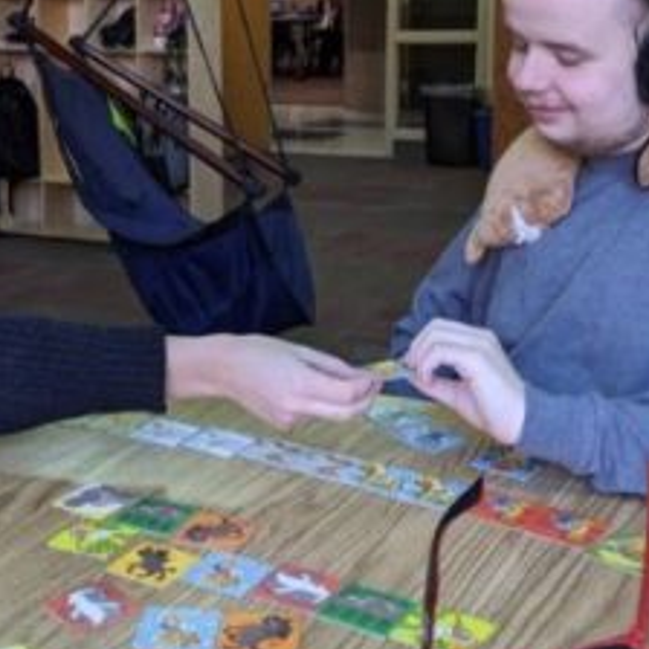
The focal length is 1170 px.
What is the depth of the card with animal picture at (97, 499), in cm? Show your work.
Edges: (58, 498), (130, 505)
True span ≈ 6.8 cm
Span in pixels = √((130 - 58)² + (505 - 498)²) = 72 px
Distance from the camera = focal length · true span / span in pixels = 1170 · 6.8 / 72 = 110.5 cm
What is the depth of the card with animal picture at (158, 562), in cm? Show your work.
Edges: (108, 571), (198, 554)
True span ≈ 7.6 cm
Span in pixels = √((198 - 108)² + (571 - 554)²) = 92 px
Distance from the camera = focal length · true span / span in pixels = 1170 · 7.6 / 92 = 96.7 cm
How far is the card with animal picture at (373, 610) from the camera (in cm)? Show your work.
Edges: (335, 593), (415, 617)
True span ≈ 6.5 cm
Span in pixels = √((415 - 335)² + (617 - 593)²) = 84 px
Distance from the camera = focal length · true span / span in pixels = 1170 · 6.5 / 84 = 90.5 cm
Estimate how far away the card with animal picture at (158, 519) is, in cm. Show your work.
Edges: (112, 521), (194, 508)
True span ≈ 7.5 cm
Span in pixels = √((194 - 112)² + (521 - 508)²) = 83 px
Distance from the camera = focal length · true span / span in pixels = 1170 · 7.5 / 83 = 105.7 cm
